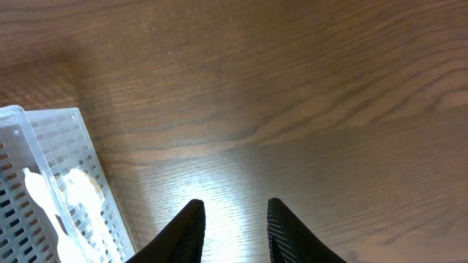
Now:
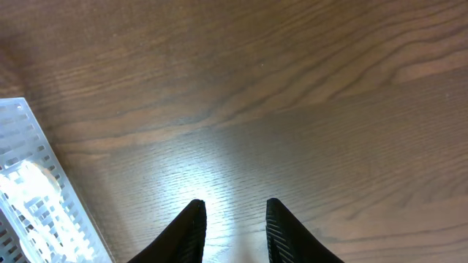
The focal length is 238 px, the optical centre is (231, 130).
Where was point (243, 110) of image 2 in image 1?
[288, 129]
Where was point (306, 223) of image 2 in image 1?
[342, 245]
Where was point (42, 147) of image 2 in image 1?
[90, 157]
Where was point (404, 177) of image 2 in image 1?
[445, 203]
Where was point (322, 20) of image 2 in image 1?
[369, 46]
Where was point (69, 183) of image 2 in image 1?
[110, 193]
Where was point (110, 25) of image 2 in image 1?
[166, 44]
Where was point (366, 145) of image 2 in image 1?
[407, 168]
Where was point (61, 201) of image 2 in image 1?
[103, 211]
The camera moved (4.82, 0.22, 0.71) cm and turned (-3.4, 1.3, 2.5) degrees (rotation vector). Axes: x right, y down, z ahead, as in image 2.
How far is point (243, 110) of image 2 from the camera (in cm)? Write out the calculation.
In image 1: (288, 129)
Lens distortion: small
Corrected for the turn = (288, 129) rotated by (3.4, -1.3, -2.5) degrees = (282, 113)
Shift in x = 282 - 243 = 39 px
Pixels from centre = 282 - 231 = 51 px
Depth = (focal length · move right - pixels from centre · move ahead) / shift = (238 · 4.82 - 51 · 0.71) / 39 = (1147.16 - 36.21) / 39 = 1110.95 / 39 = 28.5 cm
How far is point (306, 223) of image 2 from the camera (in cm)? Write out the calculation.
In image 1: (342, 245)
Lens distortion: small
Corrected for the turn = (342, 245) rotated by (3.4, -1.3, -2.5) degrees = (337, 222)
Shift in x = 337 - 306 = 31 px
Pixels from centre = 337 - 231 = 106 px
Depth = (focal length · move right - pixels from centre · move ahead) / shift = (238 · 4.82 - 106 · 0.71) / 31 = (1147.16 - 75.26) / 31 = 1071.9 / 31 = 34.6 cm
